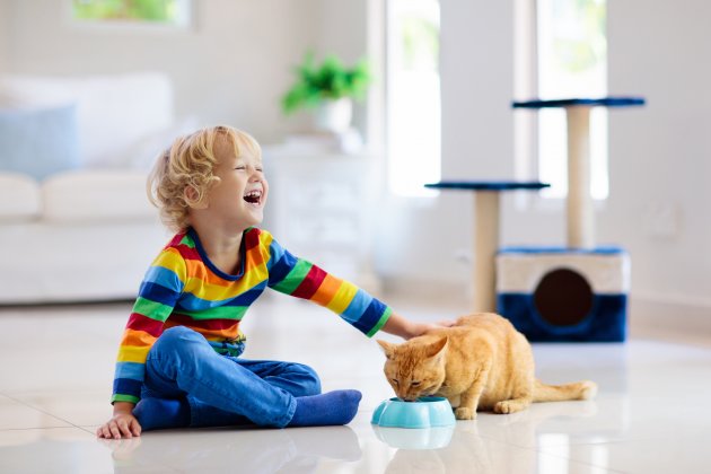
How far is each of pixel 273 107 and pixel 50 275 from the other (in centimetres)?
172

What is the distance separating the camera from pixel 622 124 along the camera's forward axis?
12.6 feet

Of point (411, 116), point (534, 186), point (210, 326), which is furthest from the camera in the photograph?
point (411, 116)

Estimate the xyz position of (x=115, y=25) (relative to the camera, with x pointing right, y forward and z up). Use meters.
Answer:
(-1.16, 5.51, 1.02)

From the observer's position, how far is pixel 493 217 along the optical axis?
3.62m

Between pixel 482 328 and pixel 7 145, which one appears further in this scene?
pixel 7 145

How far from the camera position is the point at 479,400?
215 cm

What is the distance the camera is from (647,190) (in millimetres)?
3740

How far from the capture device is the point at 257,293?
6.93ft

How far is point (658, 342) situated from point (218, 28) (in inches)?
124

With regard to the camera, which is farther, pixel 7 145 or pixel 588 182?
pixel 7 145

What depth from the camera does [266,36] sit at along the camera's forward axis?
5801 millimetres

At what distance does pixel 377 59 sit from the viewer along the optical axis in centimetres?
535

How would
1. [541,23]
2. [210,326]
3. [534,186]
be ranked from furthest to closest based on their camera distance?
[541,23] → [534,186] → [210,326]

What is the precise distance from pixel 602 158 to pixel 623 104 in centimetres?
67

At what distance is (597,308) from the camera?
3.39 metres

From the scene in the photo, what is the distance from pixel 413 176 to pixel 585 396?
9.53 feet

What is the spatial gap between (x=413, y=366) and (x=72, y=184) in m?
2.78

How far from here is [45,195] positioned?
4441 mm

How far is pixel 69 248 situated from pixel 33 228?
0.53ft

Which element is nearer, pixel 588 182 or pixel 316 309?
pixel 588 182

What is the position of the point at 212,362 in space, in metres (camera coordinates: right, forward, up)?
(-0.24, 1.91, -0.21)

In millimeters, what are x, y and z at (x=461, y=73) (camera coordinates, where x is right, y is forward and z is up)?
(429, 4645, 663)
